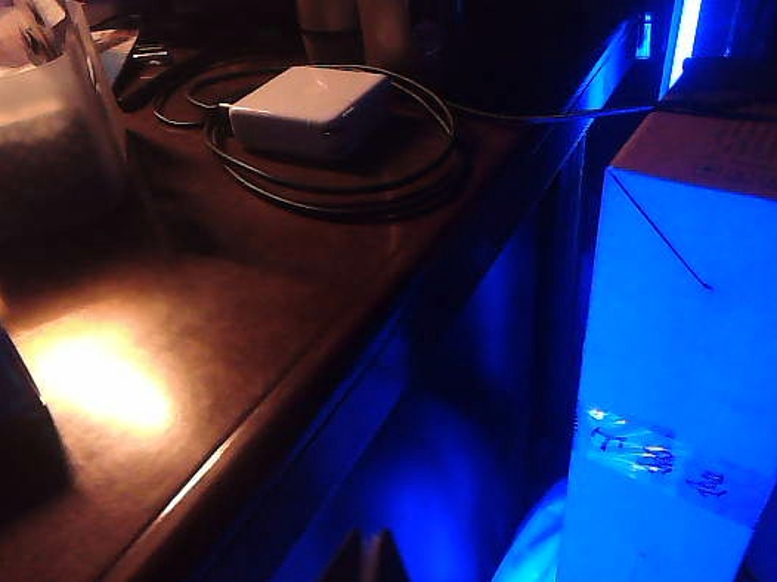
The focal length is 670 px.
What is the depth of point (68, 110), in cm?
34.6
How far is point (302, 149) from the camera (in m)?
0.412
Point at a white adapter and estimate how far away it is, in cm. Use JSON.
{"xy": [313, 113], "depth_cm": 40.6}
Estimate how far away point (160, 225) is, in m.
0.369
